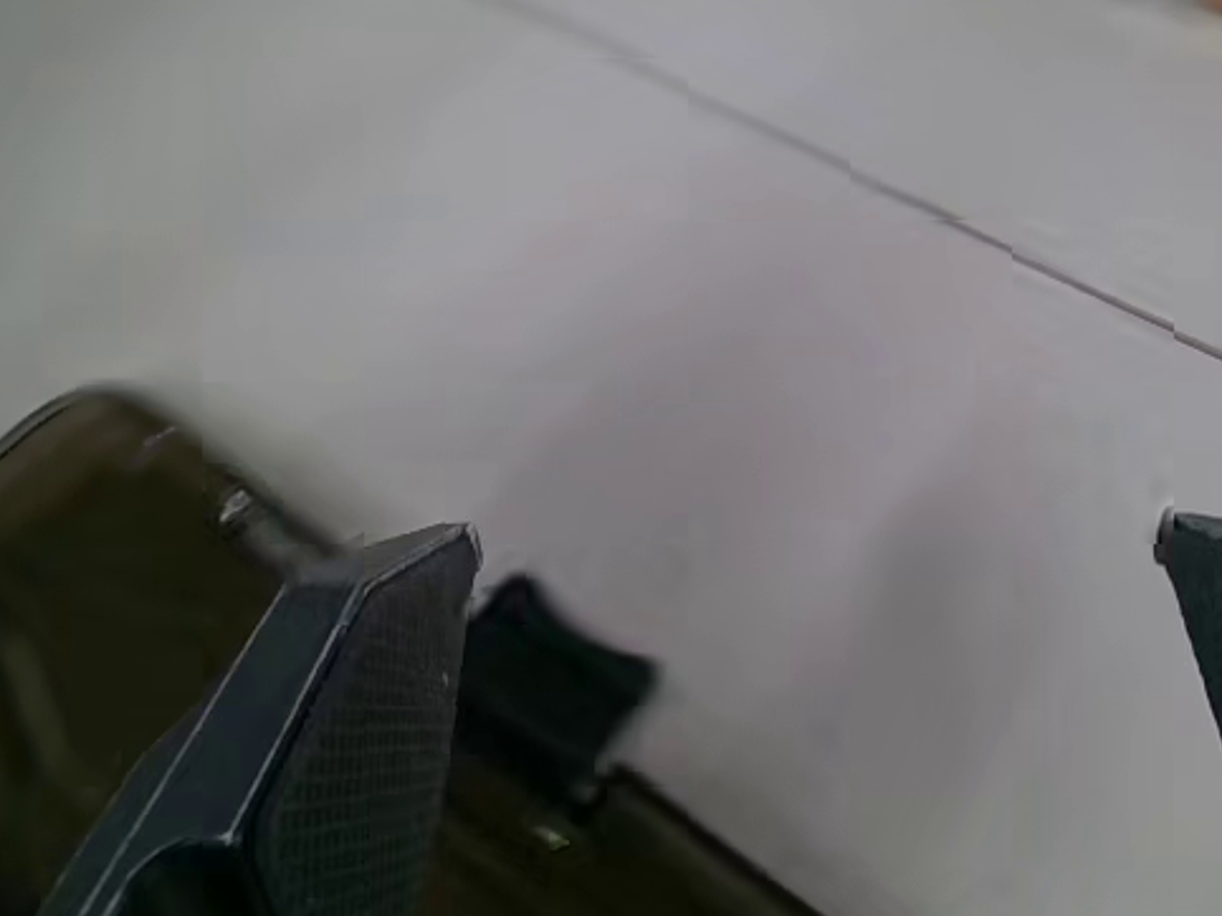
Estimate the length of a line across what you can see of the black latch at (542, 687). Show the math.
Real span ≈ 2.6 cm
Endpoints: (498, 756), (579, 631)
Apparent span = √((579 − 498)² + (756 − 631)²) = 149 px
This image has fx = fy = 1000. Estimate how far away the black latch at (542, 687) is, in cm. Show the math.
Distance from the camera = focal length × real span ÷ apparent span = 1000 × 2.6 ÷ 149 = 17.4 cm
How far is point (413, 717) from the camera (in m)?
0.081
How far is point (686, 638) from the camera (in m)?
0.178
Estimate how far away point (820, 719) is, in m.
0.170
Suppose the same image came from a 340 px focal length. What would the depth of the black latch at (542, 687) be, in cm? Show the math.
Distance from the camera = focal length × real span ÷ apparent span = 340 × 2.6 ÷ 149 = 5.9 cm
